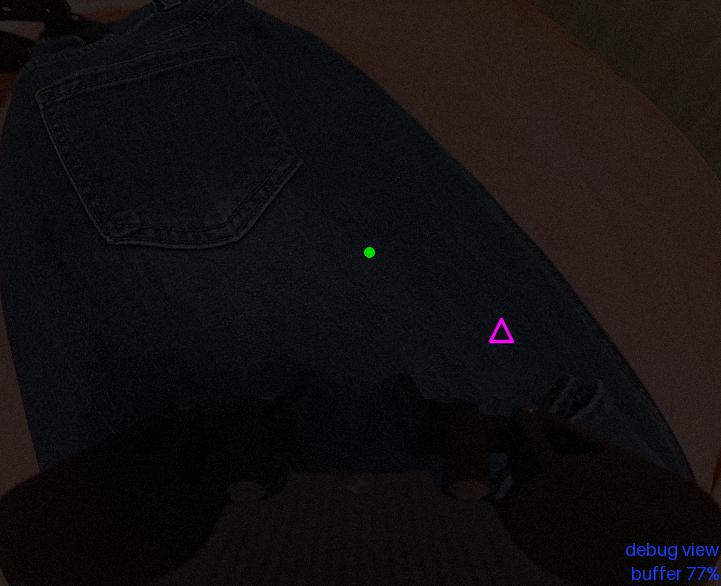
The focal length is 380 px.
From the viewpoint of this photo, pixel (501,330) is 0.187 meters away.
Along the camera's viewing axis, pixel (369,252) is 0.181 meters out.
